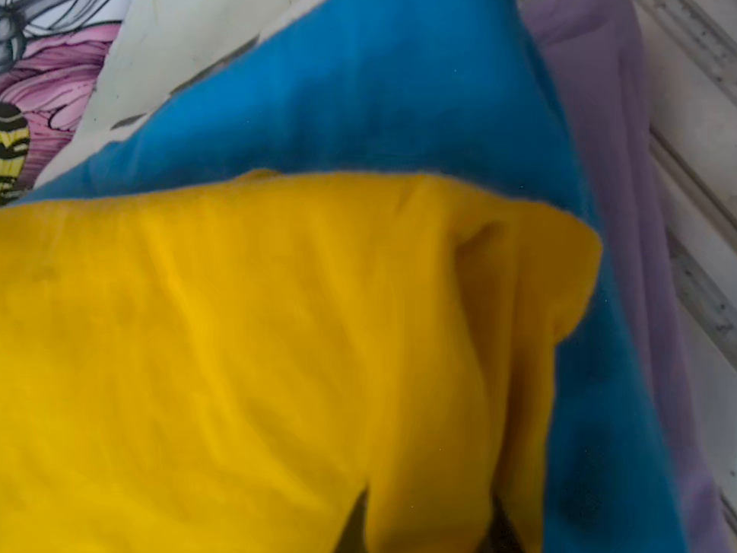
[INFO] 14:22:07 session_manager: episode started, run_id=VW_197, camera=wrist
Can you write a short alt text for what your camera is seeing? Close-up of brightly coloured pieces of fabric layered on top of one another.
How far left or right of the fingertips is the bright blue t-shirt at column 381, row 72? From here, 0.6 cm to the left.
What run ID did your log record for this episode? The run ID in the log is VW_197.
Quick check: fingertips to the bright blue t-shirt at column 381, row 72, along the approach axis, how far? About 2.9 cm.
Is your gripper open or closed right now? Open, at least partly
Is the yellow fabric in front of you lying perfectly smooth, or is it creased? Creased, with folds
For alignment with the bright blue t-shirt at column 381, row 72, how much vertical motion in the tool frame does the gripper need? You need 6.9 cm up.
